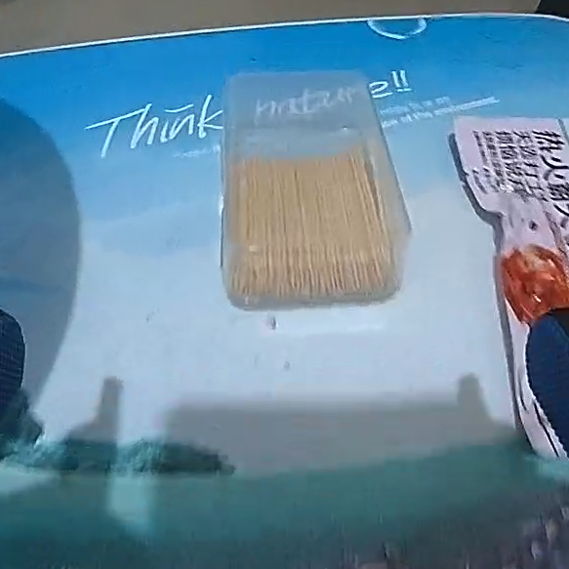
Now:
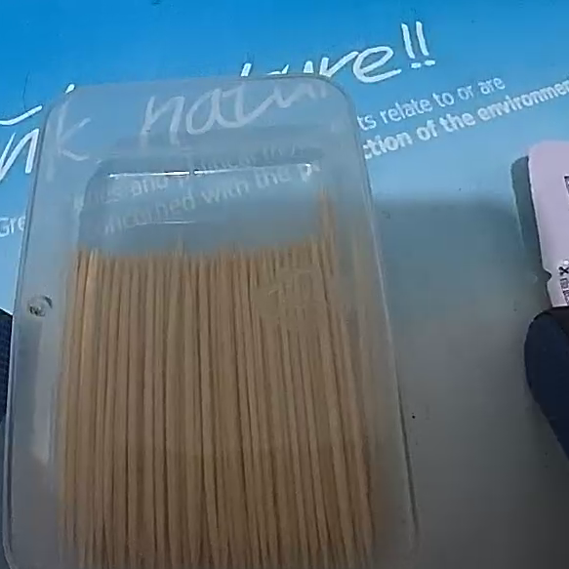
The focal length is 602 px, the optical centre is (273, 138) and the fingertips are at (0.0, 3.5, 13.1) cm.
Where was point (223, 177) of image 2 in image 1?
[301, 134]
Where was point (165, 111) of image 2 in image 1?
[266, 107]
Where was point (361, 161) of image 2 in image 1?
[376, 127]
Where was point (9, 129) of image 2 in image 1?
[175, 114]
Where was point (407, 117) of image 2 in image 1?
[395, 113]
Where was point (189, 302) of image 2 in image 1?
[291, 178]
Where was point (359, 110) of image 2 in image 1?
[373, 107]
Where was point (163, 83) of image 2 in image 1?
[263, 94]
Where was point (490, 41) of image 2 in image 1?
[445, 79]
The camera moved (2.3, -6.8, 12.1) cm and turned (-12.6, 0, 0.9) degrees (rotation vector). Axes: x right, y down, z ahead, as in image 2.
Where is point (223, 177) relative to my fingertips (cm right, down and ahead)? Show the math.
In image 1: (301, 134)
Lens distortion: small
Without the rotation = (301, 134) rotated by (12.6, 0, -0.9) degrees = (301, -1)
Parallax in y = -1 - 177 = -178 px
Pixels from centre = -1 - 138 = -139 px
Depth = (focal length · move down - pixels from centre · move ahead) / parallax = (602 · (-6.8) - (-139) · 12.1) / (-178) = (-4093.6 - (-1681.9)) / (-178) = -2411.7 / (-178) = 13.5 cm
Right of the camera = (x - centre x) · depth / focal length = (223 - 273) · 13.5 / 602 = -1.1 cm
Down from the camera = (y - centre y) · depth / focal length = (177 - 138) · 13.5 / 602 = 0.9 cm
From the fingertips = (right, down, depth) - fingertips = (-1.1, 0.9, 13.5) - (0.0, 3.5, 13.1) = (-1.1, -2.6, 0.4) cm
If I closed now, would that point be between the fingertips? no
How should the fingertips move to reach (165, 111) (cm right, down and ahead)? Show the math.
In image 1: (266, 107)
Lens distortion: small
Without the rotation = (266, 107) rotated by (12.6, 0, -0.9) degrees = (264, -29)
Parallax in y = -29 - 111 = -140 px
Pixels from centre = -29 - 138 = -167 px
Depth = (focal length · move down - pixels from centre · move ahead) / parallax = (602 · (-6.8) - (-167) · 12.1) / (-140) = (-4093.6 - (-2020.7)) / (-140) = -2072.9 / (-140) = 14.8 cm
Right of the camera = (x - centre x) · depth / focal length = (165 - 273) · 14.8 / 602 = -2.7 cm
Down from the camera = (y - centre y) · depth / focal length = (111 - 138) · 14.8 / 602 = -0.7 cm
From the fingertips = (right, down, depth) - fingertips = (-2.7, -0.7, 14.8) - (0.0, 3.5, 13.1) = (-2.7, -4.2, 1.7) cm
If I closed now, would that point be between the fingertips? no
